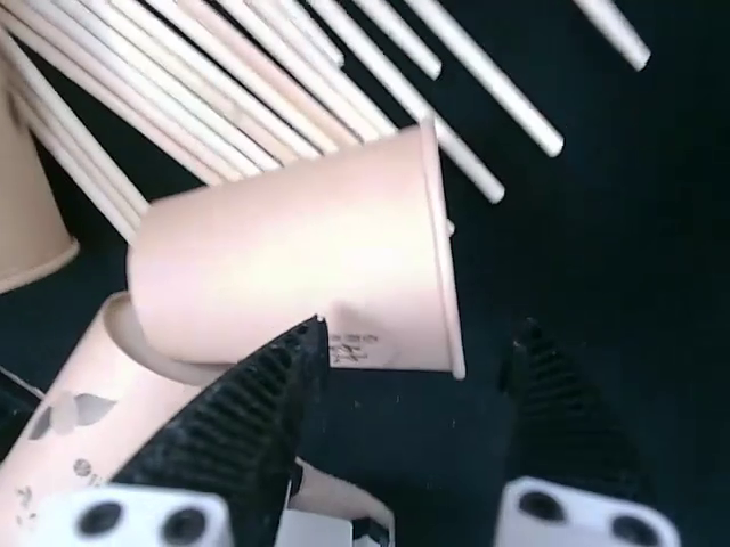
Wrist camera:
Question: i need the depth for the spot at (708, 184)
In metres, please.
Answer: 0.186

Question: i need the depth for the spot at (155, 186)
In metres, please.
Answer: 0.185

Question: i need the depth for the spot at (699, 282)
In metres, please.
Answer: 0.200

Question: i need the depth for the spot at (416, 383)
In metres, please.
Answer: 0.215

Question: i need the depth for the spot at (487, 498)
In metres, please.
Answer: 0.237

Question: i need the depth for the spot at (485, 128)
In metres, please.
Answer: 0.179

